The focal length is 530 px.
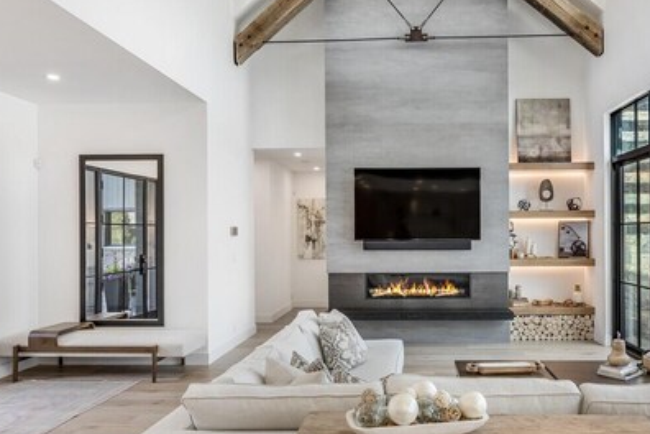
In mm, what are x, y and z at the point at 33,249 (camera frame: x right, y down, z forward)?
(-2926, 332, 5868)

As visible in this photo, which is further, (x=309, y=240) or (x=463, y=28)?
(x=309, y=240)

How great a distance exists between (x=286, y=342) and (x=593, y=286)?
4501mm

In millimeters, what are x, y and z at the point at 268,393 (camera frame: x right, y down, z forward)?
(-198, 647, 1981)

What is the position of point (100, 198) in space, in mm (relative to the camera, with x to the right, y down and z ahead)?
(-2286, -192, 5892)

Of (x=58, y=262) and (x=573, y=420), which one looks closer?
(x=573, y=420)

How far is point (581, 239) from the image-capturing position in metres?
6.33

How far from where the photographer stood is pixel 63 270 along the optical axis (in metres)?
5.88

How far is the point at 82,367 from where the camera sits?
5721 millimetres

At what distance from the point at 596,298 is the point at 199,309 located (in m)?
4.58

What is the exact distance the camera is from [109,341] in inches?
205

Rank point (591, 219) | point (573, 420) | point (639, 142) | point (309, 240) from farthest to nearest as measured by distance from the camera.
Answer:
point (309, 240) → point (591, 219) → point (639, 142) → point (573, 420)

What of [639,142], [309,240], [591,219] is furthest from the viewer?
[309,240]

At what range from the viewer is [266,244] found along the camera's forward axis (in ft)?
27.2

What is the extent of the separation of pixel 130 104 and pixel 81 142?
0.64m

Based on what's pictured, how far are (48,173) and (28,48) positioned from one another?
2.00 m

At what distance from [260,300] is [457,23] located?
4.76 m

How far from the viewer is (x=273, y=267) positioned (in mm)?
8387

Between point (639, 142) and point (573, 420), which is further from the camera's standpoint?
point (639, 142)

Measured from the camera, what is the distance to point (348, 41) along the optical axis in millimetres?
6528

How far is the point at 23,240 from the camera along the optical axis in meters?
5.77

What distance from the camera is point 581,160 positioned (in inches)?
250

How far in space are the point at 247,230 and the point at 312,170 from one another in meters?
2.52
